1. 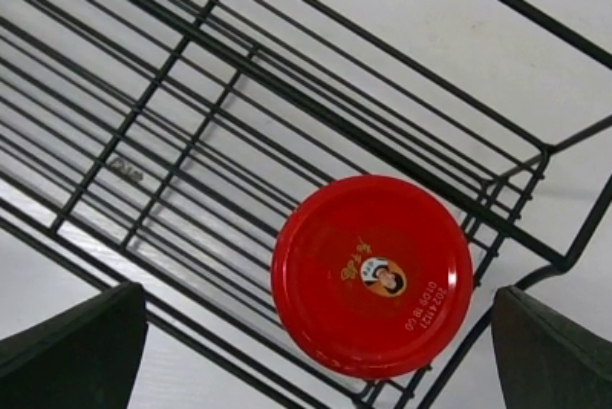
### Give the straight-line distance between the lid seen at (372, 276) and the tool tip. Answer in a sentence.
Distance from the claw tips to the lid seen at (372, 276) is estimated at 5 cm.

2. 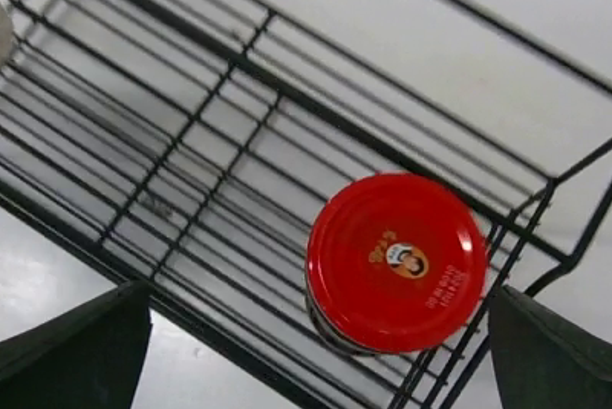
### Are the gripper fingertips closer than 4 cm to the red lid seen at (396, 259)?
no

